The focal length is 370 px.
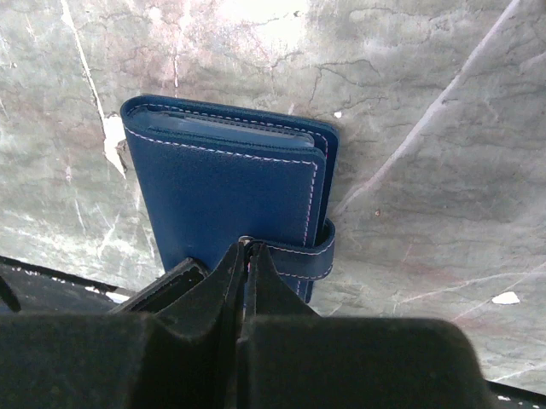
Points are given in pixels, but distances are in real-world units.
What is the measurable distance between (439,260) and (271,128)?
88mm

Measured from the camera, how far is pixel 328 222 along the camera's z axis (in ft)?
0.474

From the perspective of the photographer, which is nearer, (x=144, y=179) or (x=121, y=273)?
(x=144, y=179)

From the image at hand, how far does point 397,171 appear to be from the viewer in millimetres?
128

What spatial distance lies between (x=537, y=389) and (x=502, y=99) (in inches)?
6.81

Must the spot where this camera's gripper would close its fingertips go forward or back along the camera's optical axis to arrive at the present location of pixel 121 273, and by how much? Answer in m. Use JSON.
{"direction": "forward", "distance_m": 0.082}

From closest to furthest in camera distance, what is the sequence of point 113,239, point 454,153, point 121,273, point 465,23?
1. point 465,23
2. point 454,153
3. point 113,239
4. point 121,273

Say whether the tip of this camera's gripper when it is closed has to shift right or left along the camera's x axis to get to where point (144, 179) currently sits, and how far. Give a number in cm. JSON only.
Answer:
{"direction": "left", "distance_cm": 3.8}

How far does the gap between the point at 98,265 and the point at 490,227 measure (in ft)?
0.705

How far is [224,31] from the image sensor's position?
111 mm

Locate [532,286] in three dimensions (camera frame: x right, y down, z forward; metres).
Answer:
(0.103, 0.033, 0.148)

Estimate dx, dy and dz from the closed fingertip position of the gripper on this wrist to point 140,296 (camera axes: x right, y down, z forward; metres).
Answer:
(-0.047, 0.021, 0.006)

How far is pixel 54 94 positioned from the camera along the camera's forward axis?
5.69 inches

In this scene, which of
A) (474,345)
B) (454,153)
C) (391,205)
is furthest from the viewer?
(474,345)

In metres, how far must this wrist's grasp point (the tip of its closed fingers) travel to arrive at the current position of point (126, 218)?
0.078

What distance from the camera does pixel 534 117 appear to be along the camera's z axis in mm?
105

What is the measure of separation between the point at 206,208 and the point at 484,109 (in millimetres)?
97

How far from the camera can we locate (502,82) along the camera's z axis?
101 millimetres

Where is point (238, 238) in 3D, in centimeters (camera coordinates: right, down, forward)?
(-1.4, 1.4, 15.0)

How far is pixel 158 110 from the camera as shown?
0.129 m

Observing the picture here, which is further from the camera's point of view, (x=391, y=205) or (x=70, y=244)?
(x=70, y=244)

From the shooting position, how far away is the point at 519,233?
133 mm

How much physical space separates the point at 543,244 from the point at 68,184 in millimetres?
207

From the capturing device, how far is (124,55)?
0.125m

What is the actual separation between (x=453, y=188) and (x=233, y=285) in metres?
0.083

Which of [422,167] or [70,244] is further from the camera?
[70,244]

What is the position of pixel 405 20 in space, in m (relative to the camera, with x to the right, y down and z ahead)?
(0.035, -0.048, 0.097)
